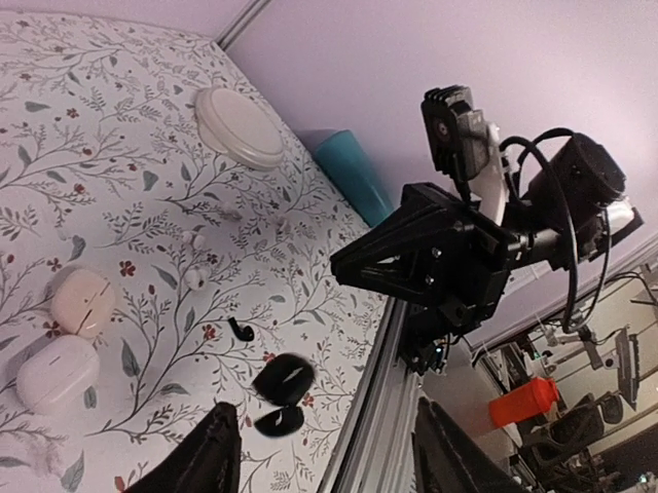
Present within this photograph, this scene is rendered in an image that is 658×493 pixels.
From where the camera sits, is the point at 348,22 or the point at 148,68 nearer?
the point at 148,68

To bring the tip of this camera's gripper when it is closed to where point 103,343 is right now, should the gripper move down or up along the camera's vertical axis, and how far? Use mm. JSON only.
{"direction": "down", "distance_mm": 26}

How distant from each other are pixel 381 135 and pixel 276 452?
65.3 centimetres

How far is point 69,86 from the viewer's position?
314 millimetres

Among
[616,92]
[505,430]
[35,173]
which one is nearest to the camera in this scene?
[35,173]

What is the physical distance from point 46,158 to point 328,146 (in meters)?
0.543

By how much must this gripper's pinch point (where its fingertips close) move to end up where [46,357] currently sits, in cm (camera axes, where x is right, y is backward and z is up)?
(-17.8, -7.2, -2.2)

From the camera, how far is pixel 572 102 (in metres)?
0.580

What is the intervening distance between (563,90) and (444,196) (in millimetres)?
612

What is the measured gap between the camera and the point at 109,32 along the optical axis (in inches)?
16.70

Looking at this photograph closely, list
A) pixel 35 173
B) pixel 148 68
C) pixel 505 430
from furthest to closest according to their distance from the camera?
pixel 505 430 → pixel 148 68 → pixel 35 173

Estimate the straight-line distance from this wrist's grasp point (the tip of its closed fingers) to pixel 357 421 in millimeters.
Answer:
339

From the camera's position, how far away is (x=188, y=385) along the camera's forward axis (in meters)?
0.261

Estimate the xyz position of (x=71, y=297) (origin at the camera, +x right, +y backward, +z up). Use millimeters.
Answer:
(-181, -202, -39)

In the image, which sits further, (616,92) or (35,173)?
(616,92)

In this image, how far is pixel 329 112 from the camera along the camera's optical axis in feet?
2.495

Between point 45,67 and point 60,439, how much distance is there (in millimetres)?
402

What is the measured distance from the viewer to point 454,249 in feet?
0.685

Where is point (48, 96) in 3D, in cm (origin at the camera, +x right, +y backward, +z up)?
(-31.0, -28.4, 16.4)

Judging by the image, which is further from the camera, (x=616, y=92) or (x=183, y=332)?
(x=616, y=92)

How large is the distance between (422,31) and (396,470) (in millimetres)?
793

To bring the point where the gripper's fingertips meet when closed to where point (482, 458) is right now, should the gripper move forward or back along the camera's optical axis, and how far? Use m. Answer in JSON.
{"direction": "back", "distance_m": 0.032}

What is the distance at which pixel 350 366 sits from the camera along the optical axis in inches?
17.39

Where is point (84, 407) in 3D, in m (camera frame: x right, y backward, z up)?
(-0.167, -0.185, -0.115)

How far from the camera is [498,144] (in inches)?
7.21

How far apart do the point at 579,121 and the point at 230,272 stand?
0.742 metres

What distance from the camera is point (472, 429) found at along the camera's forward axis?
0.600 m
